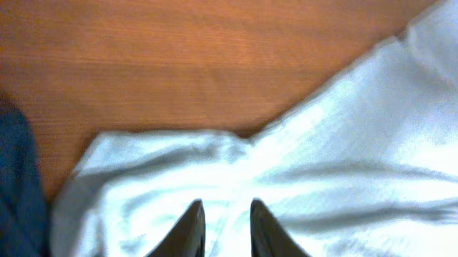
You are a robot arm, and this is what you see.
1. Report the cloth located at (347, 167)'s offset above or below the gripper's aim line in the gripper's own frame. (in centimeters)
8.1 cm down
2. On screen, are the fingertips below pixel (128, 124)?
yes
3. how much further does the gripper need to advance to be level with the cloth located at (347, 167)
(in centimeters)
14.4 cm
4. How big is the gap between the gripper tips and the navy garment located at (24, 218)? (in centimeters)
15.4 cm
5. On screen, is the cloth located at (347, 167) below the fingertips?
no
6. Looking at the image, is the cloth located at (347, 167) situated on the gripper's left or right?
right
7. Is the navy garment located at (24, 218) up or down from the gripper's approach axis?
down
